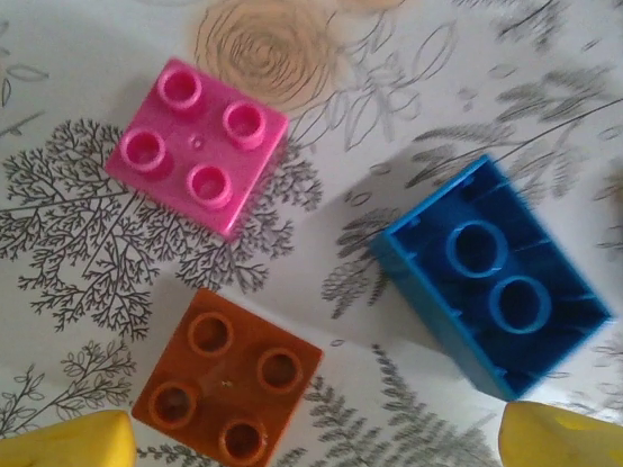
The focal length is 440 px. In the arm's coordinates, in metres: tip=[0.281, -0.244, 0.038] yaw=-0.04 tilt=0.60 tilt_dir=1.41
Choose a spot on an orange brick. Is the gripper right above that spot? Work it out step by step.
Orange brick: pixel (227, 380)
Going straight down, the gripper lands at: (309, 412)
Offset right in the image ≈ -0.018 m
Offset up in the image ≈ 0.010 m
Image right, in the arm's axes = (cos(yaw), sin(yaw)) = (cos(-0.04), sin(-0.04)) = (0.999, -0.040)
Image up, in the arm's axes = (-sin(yaw), cos(yaw)) = (0.040, 0.999)
Move = offset right * image right + offset up * image up = -0.018 * (0.999, -0.040) + 0.010 * (0.040, 0.999) = (-0.018, 0.011) m
New position = tip + move = (0.281, -0.244) + (-0.018, 0.011) = (0.263, -0.233) m
Length of the move = sqrt((-0.018)^2 + 0.011^2) = 0.021 m
Lined up (within 0.02 m)? 0.021 >= 0.02, so no
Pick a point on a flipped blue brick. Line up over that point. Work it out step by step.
Flipped blue brick: pixel (495, 290)
Going straight down, the gripper lands at: (309, 412)
Offset right in the image ≈ 0.042 m
Offset up in the image ≈ 0.029 m
Image right, in the arm's axes = (cos(yaw), sin(yaw)) = (cos(-0.04), sin(-0.04)) = (0.999, -0.040)
Image up, in the arm's axes = (-sin(yaw), cos(yaw)) = (0.040, 0.999)
Move = offset right * image right + offset up * image up = 0.042 * (0.999, -0.040) + 0.029 * (0.040, 0.999) = (0.043, 0.027) m
New position = tip + move = (0.281, -0.244) + (0.043, 0.027) = (0.324, -0.217) m
Length of the move = sqrt(0.043^2 + 0.027^2) = 0.051 m
Already lined up (within 0.02 m)? 0.051 >= 0.02, so no
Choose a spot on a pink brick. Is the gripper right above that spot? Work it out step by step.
Pink brick: pixel (197, 144)
Going straight down, the gripper lands at: (309, 412)
Offset right in the image ≈ -0.026 m
Offset up in the image ≈ 0.063 m
Image right, in the arm's axes = (cos(yaw), sin(yaw)) = (cos(-0.04), sin(-0.04)) = (0.999, -0.040)
Image up, in the arm's axes = (-sin(yaw), cos(yaw)) = (0.040, 0.999)
Move = offset right * image right + offset up * image up = -0.026 * (0.999, -0.040) + 0.063 * (0.040, 0.999) = (-0.023, 0.064) m
New position = tip + move = (0.281, -0.244) + (-0.023, 0.064) = (0.258, -0.180) m
Length of the move = sqrt((-0.023)^2 + 0.064^2) = 0.068 m
Lined up (within 0.02 m)? 0.068 >= 0.02, so no
